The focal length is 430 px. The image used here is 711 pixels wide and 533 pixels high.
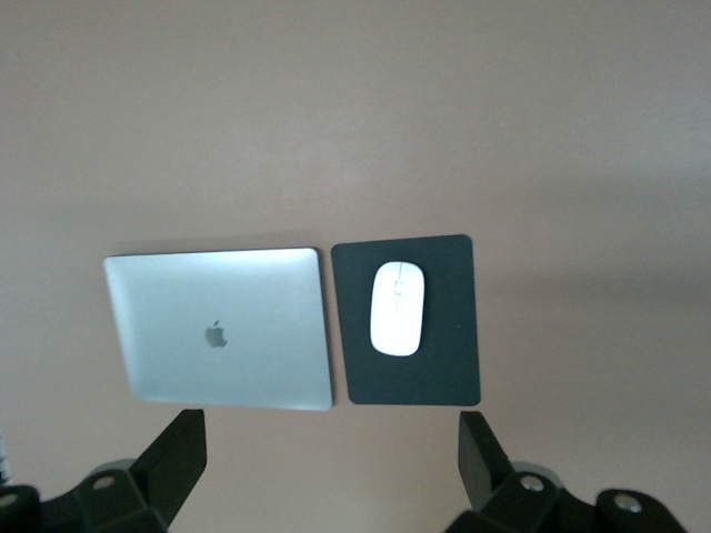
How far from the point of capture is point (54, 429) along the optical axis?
0.675 metres

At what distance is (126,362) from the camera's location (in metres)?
0.609

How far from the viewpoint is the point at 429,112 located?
460 mm

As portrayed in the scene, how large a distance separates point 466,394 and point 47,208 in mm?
612

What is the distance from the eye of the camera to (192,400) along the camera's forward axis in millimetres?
597

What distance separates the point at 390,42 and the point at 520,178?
199 mm

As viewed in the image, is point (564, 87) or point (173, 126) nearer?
point (564, 87)

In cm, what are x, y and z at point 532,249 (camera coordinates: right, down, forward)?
(18.9, -2.4, 46.7)

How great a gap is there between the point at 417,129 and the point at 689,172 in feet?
0.893

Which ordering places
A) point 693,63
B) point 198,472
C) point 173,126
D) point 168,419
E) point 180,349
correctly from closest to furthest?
1. point 198,472
2. point 693,63
3. point 173,126
4. point 180,349
5. point 168,419

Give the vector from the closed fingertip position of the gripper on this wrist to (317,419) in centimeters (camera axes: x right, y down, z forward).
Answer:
(-4.5, 13.4, 40.5)

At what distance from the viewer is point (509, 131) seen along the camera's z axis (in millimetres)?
447

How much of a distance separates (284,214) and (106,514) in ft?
1.465

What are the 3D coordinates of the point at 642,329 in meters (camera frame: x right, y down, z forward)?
(0.306, 0.063, 0.460)

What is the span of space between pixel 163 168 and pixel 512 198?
42.1 centimetres

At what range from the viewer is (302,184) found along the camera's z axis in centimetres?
50.7

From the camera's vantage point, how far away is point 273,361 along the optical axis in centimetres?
55.3

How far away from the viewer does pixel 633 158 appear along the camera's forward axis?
428 millimetres

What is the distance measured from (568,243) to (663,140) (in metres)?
0.131

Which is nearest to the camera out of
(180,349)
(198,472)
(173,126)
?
(198,472)

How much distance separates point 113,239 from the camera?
0.578 metres

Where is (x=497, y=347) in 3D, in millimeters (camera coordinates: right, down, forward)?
(160, 88, 498)

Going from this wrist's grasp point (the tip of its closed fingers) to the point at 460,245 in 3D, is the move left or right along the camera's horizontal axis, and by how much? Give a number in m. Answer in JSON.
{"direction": "right", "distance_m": 0.124}

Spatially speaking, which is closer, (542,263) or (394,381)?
(542,263)

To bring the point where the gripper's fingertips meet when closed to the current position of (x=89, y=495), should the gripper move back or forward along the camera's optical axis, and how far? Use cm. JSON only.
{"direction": "back", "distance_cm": 6.5}

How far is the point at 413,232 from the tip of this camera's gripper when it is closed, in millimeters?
352

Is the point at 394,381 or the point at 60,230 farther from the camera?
the point at 60,230
